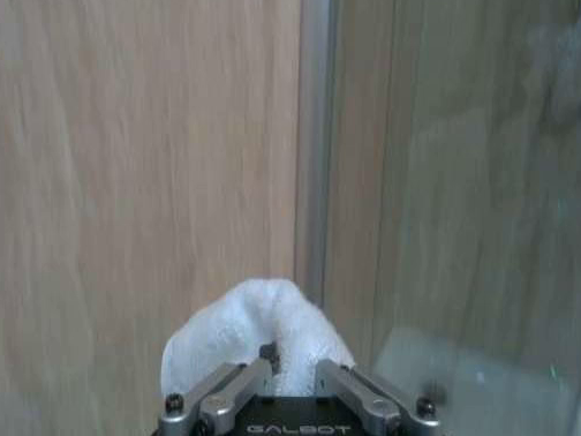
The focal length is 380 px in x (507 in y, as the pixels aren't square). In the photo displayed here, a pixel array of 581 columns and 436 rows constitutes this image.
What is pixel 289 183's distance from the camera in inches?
23.21

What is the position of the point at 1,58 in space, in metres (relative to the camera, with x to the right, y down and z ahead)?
(-0.180, -0.075, 0.224)

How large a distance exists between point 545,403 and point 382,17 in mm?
454

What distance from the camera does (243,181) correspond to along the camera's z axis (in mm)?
474

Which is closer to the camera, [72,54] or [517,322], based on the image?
[72,54]

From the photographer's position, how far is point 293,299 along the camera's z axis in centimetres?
19.2

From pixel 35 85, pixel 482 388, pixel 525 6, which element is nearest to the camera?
pixel 35 85

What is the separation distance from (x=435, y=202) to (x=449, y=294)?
0.347ft

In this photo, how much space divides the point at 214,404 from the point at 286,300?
0.226 feet

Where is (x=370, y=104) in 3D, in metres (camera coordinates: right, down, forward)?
(0.117, -0.126, 0.567)

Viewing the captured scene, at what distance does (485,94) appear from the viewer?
49.2 cm

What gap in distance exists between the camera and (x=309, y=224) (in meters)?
0.626

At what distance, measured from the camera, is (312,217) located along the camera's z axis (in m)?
0.622

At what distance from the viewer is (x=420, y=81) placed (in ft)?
1.729

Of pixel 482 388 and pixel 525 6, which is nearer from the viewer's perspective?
pixel 525 6

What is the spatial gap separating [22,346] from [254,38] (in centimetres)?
33.8

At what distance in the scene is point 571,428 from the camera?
51.3 centimetres

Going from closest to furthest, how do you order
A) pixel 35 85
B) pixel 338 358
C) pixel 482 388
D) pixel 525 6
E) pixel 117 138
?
pixel 338 358 < pixel 35 85 < pixel 117 138 < pixel 525 6 < pixel 482 388

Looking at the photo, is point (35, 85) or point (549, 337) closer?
point (35, 85)

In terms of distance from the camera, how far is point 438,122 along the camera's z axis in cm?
52.5

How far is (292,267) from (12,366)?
435mm

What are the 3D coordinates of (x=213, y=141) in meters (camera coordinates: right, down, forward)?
(-0.086, -0.064, 0.412)

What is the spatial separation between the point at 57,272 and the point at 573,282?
0.567m
